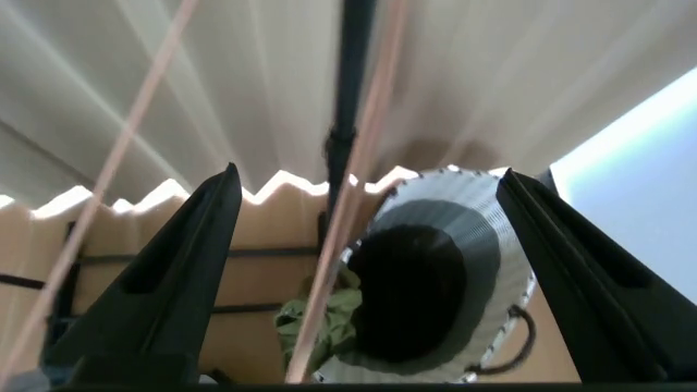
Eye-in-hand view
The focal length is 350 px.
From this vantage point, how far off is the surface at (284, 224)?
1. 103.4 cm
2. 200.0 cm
1
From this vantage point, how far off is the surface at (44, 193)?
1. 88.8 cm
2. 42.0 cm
1
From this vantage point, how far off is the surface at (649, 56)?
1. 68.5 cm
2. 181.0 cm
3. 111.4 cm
1
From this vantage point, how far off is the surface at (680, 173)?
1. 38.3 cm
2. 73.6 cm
2
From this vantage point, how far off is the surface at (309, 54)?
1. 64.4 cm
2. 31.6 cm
1
